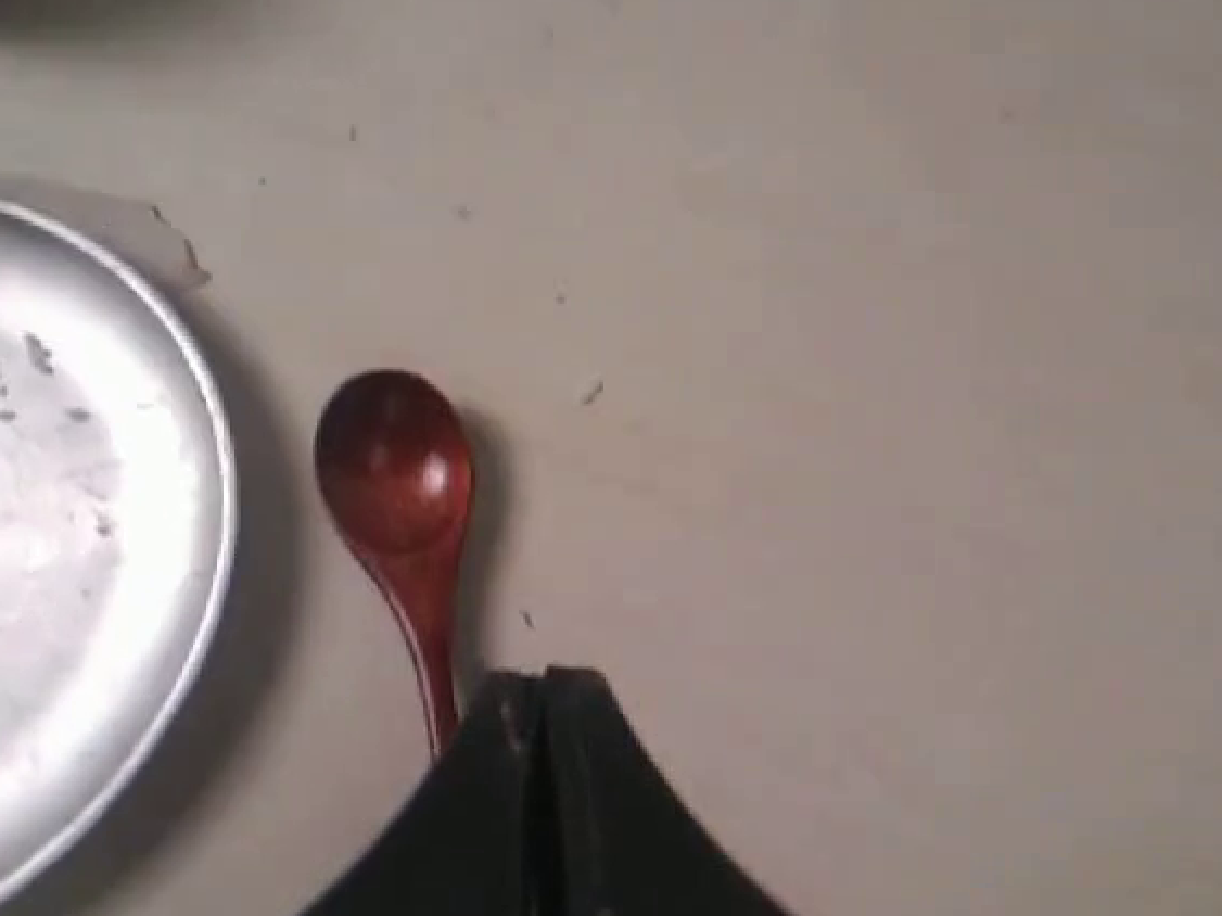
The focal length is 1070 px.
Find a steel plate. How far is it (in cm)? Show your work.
Location: (48, 463)
Opposite edges: (47, 220), (47, 864)
Apparent span = 864 - 220 = 644 px
Real span ≈ 16.2 cm
Depth = focal length · real span / apparent span = 1070 · 16.2 / 644 = 26.9 cm
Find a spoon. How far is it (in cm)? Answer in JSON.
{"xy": [391, 452], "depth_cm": 27.3}
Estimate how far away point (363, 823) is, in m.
0.254
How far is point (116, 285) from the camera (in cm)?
28.6
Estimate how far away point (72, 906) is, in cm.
24.3
